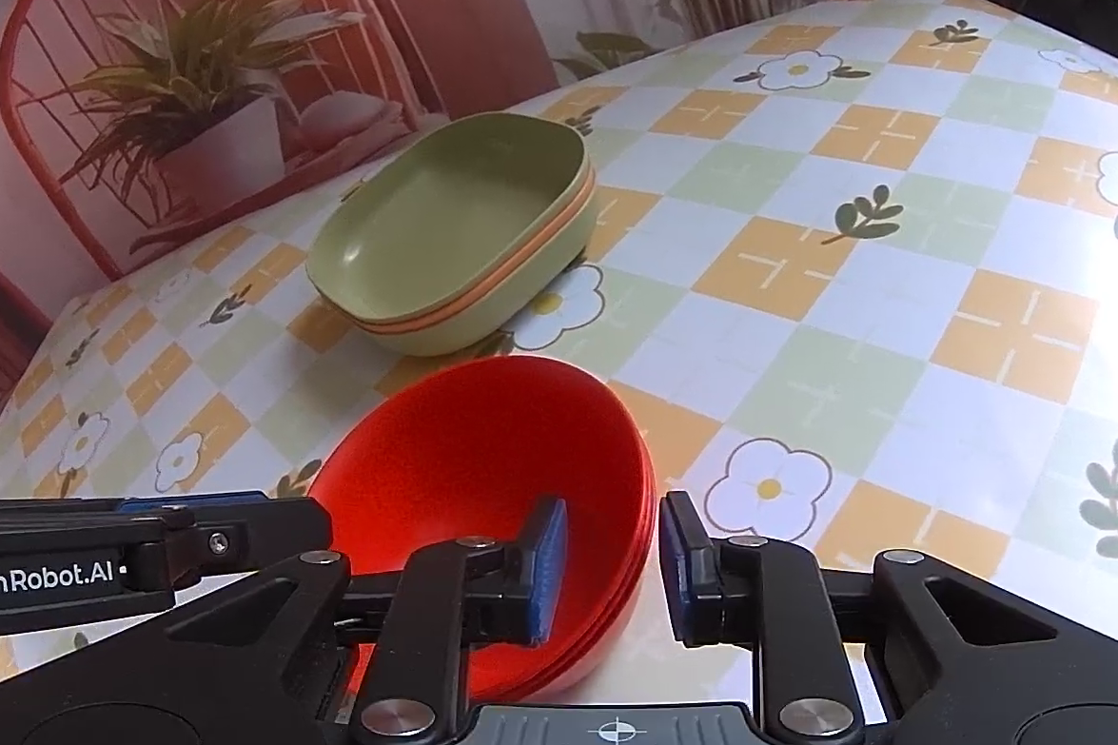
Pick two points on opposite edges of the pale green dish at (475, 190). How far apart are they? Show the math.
Real size ≈ 15.8 cm
Edges: (326, 298), (569, 126)
Size in the image = sqrt((569 - 326)^2 + (298 - 126)^2) = 298 px
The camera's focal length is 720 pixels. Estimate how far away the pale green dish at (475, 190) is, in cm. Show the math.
Distance from the camera = focal length * real size / size in the image = 720 * 15.8 / 298 = 38.2 cm
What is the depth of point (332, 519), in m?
0.187
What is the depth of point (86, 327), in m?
0.553
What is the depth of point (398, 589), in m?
0.082
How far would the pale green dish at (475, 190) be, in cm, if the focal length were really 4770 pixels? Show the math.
Distance from the camera = focal length * real size / size in the image = 4770 * 15.8 / 298 = 252.9 cm
